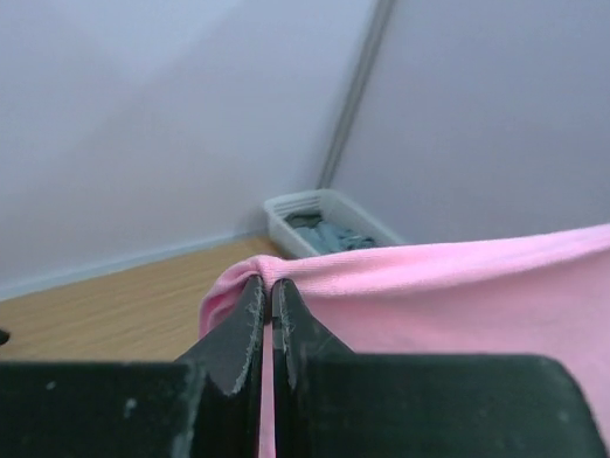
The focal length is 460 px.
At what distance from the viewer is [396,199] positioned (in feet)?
3.773

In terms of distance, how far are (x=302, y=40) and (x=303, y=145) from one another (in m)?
0.271

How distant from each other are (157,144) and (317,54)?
1.360 ft

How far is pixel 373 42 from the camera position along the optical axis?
1.092 m

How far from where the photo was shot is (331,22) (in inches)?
39.37

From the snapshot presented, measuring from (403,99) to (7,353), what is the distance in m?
0.947

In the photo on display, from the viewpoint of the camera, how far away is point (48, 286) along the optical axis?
0.866m

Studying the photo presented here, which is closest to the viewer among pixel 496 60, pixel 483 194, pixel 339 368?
pixel 339 368

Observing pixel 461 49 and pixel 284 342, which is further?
pixel 461 49

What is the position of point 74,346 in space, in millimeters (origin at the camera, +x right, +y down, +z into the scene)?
(-401, 204, 775)

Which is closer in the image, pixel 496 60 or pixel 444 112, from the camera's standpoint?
pixel 496 60

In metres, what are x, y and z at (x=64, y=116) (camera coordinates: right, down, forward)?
(-0.397, -0.186, 0.734)

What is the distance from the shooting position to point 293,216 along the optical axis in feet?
4.022

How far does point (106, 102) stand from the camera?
77.0 centimetres

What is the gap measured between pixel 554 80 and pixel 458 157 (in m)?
0.235

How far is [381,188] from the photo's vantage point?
118.0cm

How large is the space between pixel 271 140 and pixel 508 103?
20.03 inches

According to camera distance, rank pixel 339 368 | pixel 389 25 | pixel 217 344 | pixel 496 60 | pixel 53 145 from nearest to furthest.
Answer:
pixel 339 368
pixel 217 344
pixel 53 145
pixel 496 60
pixel 389 25

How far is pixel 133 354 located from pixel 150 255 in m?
0.282

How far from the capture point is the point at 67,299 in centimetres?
85.2

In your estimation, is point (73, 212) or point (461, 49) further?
point (461, 49)

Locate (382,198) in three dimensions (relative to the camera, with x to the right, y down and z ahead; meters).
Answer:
(0.197, -0.079, 1.182)

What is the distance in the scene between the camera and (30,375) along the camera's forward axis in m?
0.032
